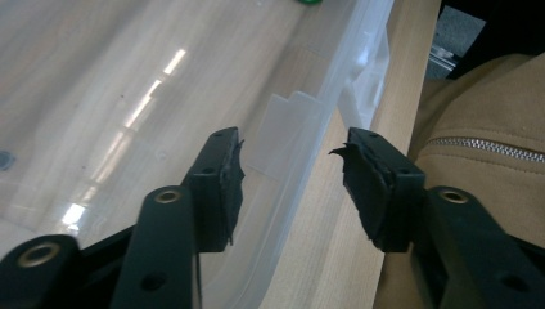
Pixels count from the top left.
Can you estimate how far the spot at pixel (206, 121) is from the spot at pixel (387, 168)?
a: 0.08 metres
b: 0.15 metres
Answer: b
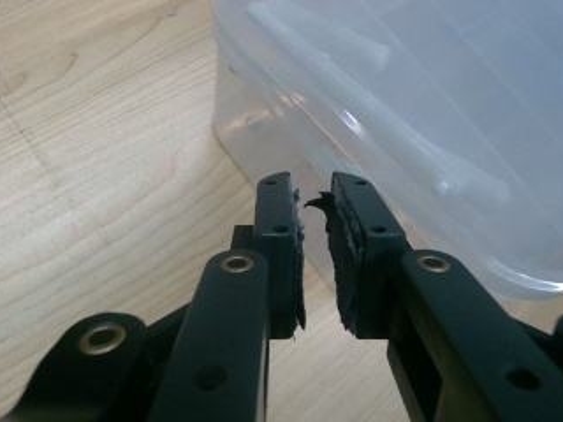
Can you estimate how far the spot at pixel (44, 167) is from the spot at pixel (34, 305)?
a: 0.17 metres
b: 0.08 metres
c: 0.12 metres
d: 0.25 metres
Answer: b
